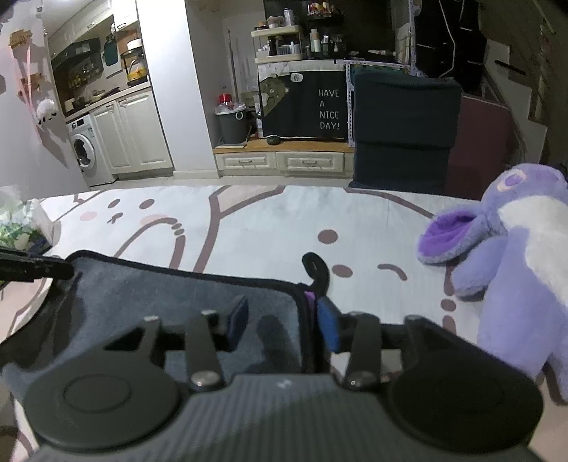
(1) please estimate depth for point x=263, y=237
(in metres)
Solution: 0.258 m
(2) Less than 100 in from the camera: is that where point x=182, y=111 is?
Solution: Yes
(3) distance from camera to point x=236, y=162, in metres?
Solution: 1.920 m
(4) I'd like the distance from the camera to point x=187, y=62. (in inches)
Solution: 56.6 in
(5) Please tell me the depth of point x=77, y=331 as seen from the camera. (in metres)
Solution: 0.169 m
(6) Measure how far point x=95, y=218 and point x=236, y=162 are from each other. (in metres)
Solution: 1.683 m
